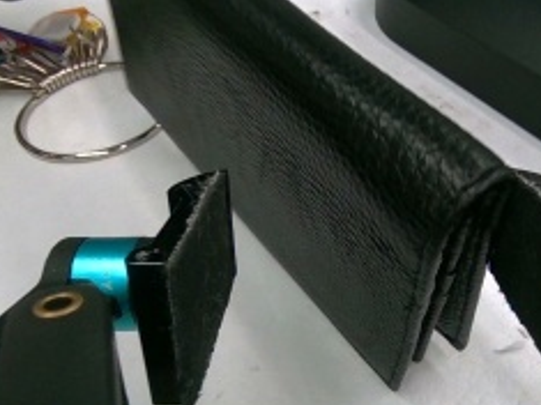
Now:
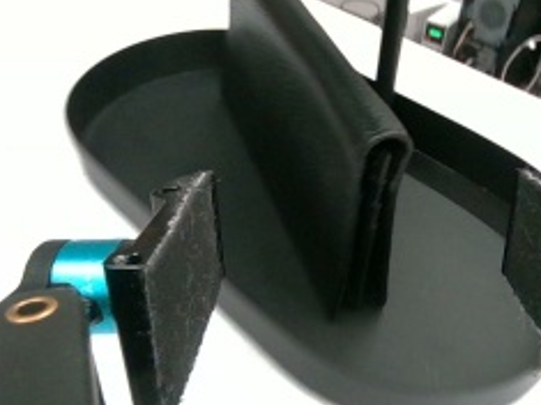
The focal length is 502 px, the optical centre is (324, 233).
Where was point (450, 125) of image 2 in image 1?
out of view
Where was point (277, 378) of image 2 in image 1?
out of view
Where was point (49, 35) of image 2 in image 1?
out of view
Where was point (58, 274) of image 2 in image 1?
on the gripper
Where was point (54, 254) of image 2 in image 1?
on the gripper
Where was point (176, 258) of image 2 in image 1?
on the gripper
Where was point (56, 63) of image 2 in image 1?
out of view
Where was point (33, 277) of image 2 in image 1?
on the gripper
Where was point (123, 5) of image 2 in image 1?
out of view
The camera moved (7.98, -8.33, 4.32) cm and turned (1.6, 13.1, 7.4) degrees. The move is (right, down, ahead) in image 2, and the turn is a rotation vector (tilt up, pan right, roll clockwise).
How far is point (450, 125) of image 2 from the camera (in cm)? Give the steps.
Match in image 1: out of view, so can't triangulate
Depth ≈ 27.2 cm
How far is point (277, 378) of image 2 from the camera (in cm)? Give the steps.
Match in image 1: out of view, so can't triangulate
Depth ≈ 19.5 cm
